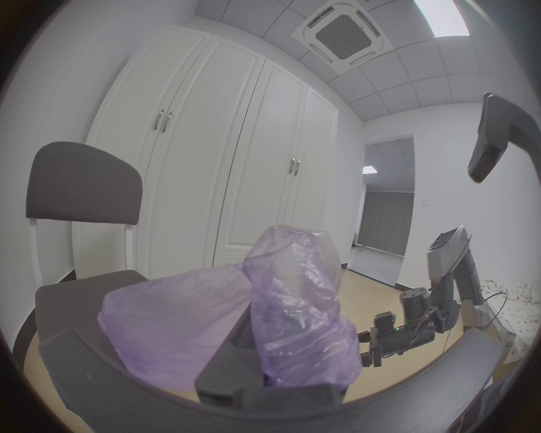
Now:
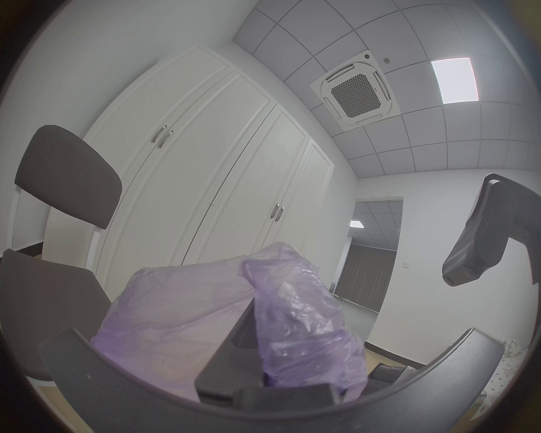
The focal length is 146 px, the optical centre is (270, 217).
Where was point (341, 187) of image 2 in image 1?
[348, 133]
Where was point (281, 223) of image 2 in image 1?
[300, 177]
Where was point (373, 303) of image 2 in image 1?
[396, 247]
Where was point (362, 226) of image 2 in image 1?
[375, 171]
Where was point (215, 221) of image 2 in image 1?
[238, 188]
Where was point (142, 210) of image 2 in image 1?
[165, 196]
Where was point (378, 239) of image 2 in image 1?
[393, 182]
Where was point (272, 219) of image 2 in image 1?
[291, 174]
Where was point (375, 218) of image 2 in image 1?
[387, 160]
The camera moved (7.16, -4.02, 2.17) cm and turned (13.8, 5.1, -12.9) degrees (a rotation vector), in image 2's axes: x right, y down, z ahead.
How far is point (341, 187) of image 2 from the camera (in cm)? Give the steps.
Same point in image 1: (348, 133)
Lens distortion: too large to triangulate
Estimated depth ≈ 240.3 cm
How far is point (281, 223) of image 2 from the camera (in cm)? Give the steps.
Same point in image 1: (300, 177)
Lens distortion: small
Without the rotation = (300, 177) rotated by (-13.8, -5.1, 12.9) degrees = (290, 219)
Disparity in x = 290 − 281 = 9 px, too small to triangulate
Estimated depth ≈ 99.9 cm
